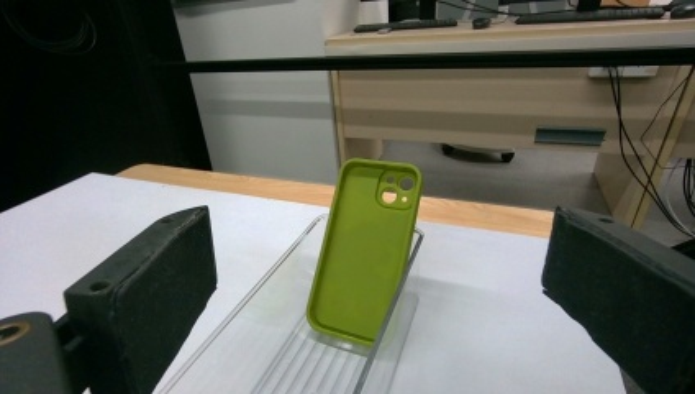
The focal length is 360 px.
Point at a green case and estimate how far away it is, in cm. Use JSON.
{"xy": [369, 227], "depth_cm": 30.8}
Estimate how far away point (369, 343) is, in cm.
27.8
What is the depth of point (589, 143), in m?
1.236
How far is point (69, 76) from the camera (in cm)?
129.6
